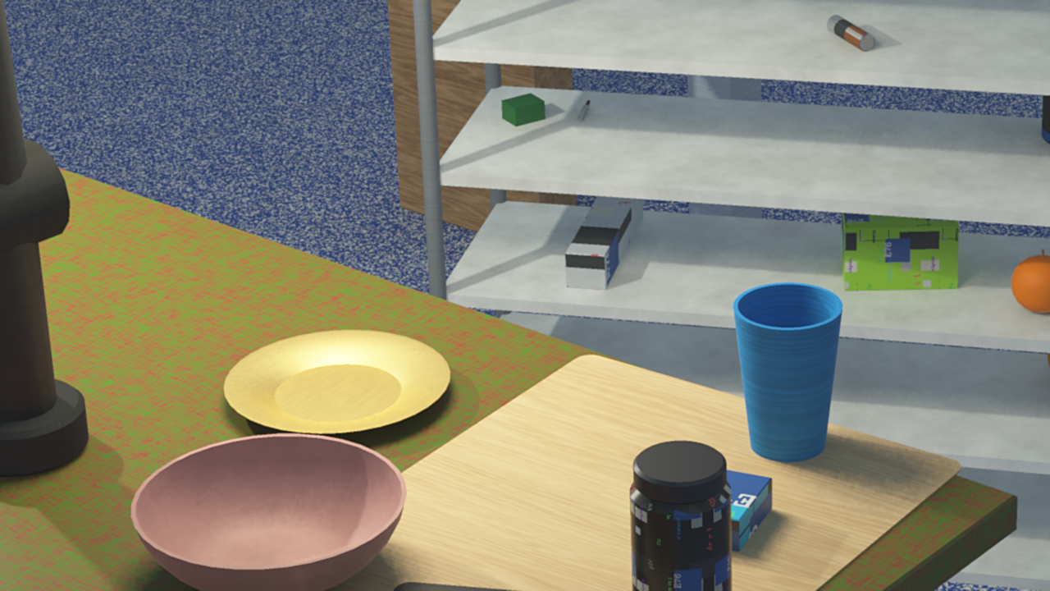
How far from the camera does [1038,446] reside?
122.63 inches

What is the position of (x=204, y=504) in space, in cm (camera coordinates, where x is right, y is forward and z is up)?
(-21.1, 198.5, -13.8)

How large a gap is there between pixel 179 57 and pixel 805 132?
67.47 inches

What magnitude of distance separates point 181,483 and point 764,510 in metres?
0.383

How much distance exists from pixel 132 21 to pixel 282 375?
2.716 m

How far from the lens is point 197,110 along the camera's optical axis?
14.641ft

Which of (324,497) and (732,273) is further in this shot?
(732,273)

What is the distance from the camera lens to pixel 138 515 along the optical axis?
1.922m

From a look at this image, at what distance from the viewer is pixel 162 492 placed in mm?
1964

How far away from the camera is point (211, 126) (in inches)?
173.31

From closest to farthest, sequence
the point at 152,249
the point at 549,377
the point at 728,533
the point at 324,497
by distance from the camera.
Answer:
the point at 728,533, the point at 324,497, the point at 549,377, the point at 152,249

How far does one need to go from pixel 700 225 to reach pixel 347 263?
30.32 inches

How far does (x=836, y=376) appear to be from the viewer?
3274 mm

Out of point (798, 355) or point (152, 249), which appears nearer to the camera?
point (798, 355)

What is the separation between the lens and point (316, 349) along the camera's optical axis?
221.4 cm

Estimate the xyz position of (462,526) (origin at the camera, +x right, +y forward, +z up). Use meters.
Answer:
(-0.041, 1.988, -0.152)

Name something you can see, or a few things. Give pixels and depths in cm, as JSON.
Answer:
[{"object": "cup", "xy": [787, 366], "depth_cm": 201.0}, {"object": "bowl", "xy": [270, 513], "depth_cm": 199.4}]

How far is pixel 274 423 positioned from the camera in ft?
6.900
